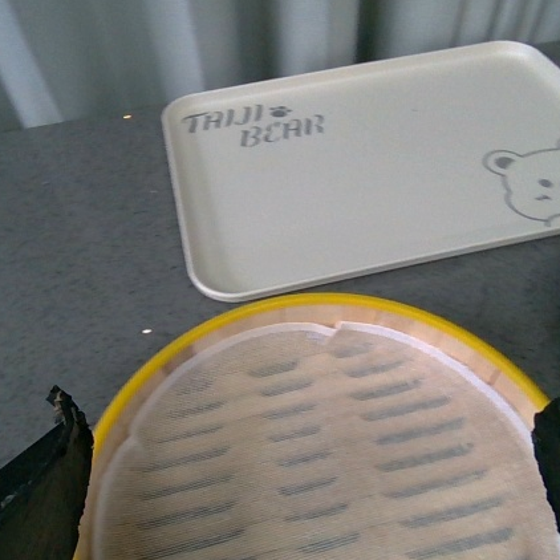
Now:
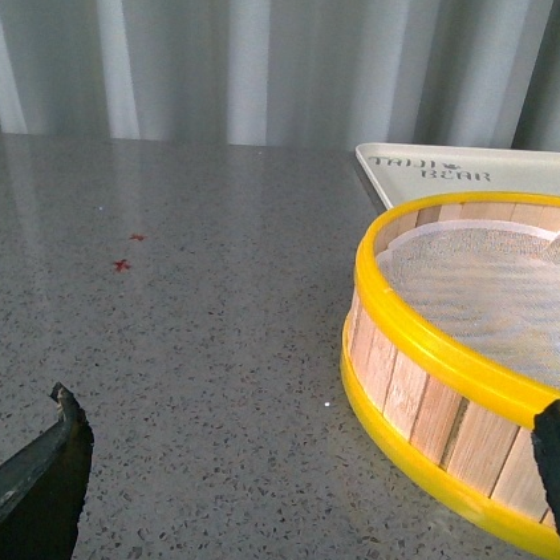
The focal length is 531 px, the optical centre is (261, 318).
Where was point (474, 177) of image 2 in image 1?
[304, 128]
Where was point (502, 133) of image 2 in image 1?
[336, 44]
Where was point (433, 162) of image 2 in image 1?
[260, 108]
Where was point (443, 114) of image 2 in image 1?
[265, 33]
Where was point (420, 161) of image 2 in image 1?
[244, 110]
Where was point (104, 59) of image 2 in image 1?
out of view
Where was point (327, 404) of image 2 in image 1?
out of view
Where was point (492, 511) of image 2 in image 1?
out of view
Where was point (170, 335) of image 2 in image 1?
out of view
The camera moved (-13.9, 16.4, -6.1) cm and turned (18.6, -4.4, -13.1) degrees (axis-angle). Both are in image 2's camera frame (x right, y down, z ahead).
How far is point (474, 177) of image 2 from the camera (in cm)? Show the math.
Match in image 1: (304, 128)
Lens distortion: small
Corrected for the turn = (304, 128) rotated by (-18.6, 4.4, 13.1) degrees = (363, 324)
Parallax in y = 324 - 177 = 147 px
Pixels from centre = 324 - 318 = 6 px
Depth = (focal length * move down - pixels from centre * move ahead) / parallax = (531 * 16.4 - 6 * (-6.1)) / 147 = (8708.4 - (-36.6)) / 147 = 8745 / 147 = 59.5 cm
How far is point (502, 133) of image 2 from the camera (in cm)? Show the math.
Match in image 1: (336, 44)
Lens distortion: small
Corrected for the turn = (336, 44) rotated by (-18.6, 4.4, 13.1) degrees = (406, 259)
Parallax in y = 259 - 133 = 126 px
Pixels from centre = 259 - 318 = -59 px
Depth = (focal length * move down - pixels from centre * move ahead) / parallax = (531 * 16.4 - (-59) * (-6.1)) / 126 = (8708.4 - 359.9) / 126 = 8348.5 / 126 = 66.3 cm
